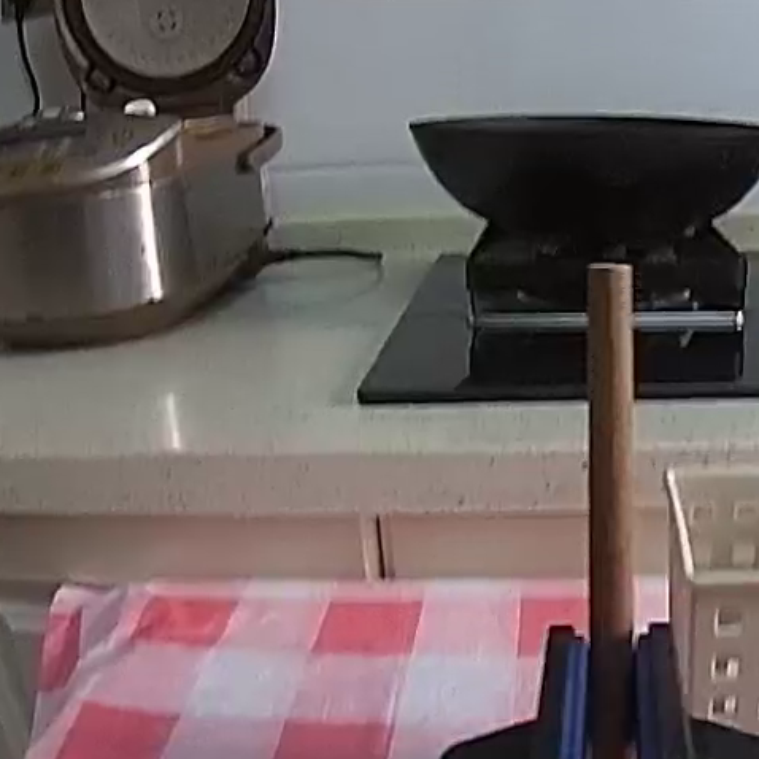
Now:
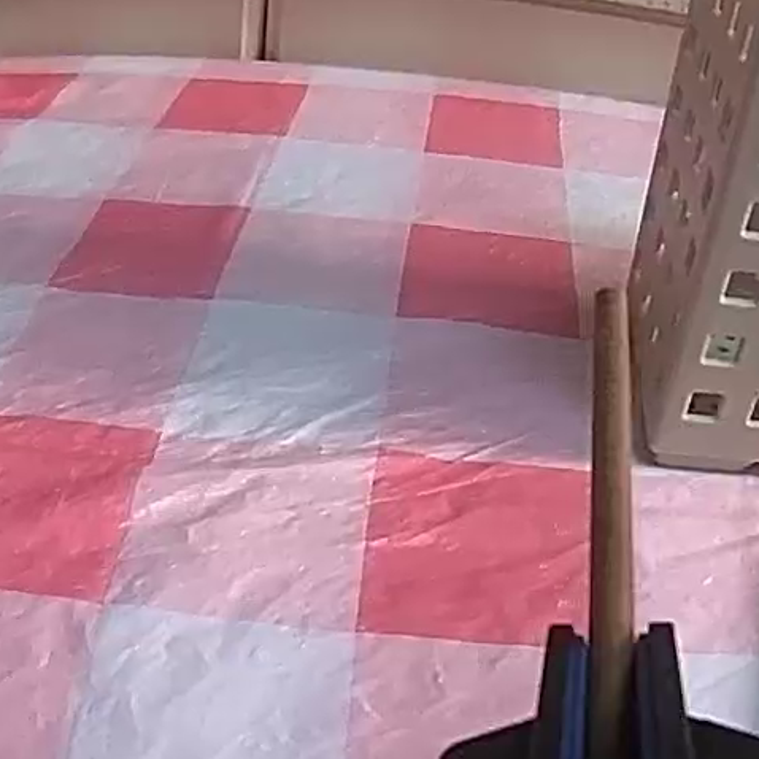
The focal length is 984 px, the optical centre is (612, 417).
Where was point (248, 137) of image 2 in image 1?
[383, 658]
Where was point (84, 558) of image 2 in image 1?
out of view
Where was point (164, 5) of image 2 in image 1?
[299, 543]
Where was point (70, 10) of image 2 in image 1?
[225, 548]
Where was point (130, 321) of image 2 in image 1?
out of view
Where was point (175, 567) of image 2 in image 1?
out of view
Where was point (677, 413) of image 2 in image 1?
out of view
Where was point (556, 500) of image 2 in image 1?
out of view
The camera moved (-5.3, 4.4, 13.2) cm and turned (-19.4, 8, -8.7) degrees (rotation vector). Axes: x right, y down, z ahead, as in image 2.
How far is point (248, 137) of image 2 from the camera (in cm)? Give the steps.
Same point in image 1: (383, 658)
Lens distortion: too large to triangulate
Depth by eye ≈ 36.0 cm
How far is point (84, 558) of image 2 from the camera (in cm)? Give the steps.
Same point in image 1: out of view, so can't triangulate
Depth by eye ≈ 19.7 cm
